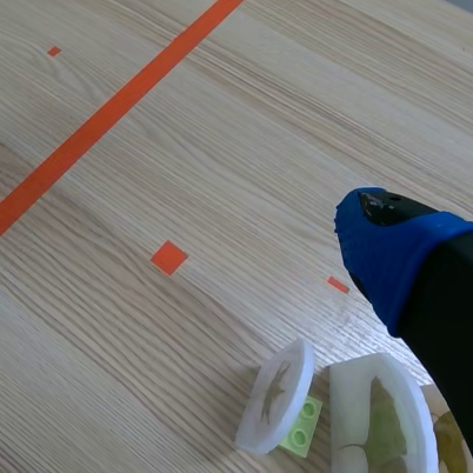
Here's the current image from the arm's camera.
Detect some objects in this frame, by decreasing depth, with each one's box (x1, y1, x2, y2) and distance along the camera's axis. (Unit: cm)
light green toy block: [280, 395, 322, 458], 27.8 cm
white plastic object: [235, 339, 314, 454], 23.2 cm
white plastic object: [329, 353, 438, 473], 22.5 cm

